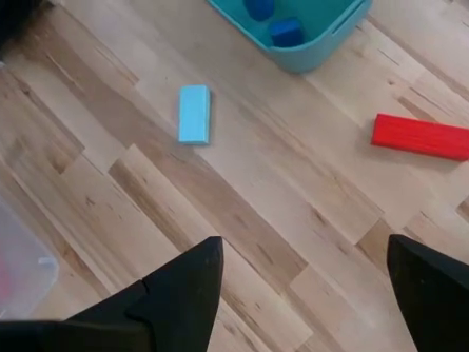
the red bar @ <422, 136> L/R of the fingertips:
Right.
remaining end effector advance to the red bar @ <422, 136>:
22 cm.
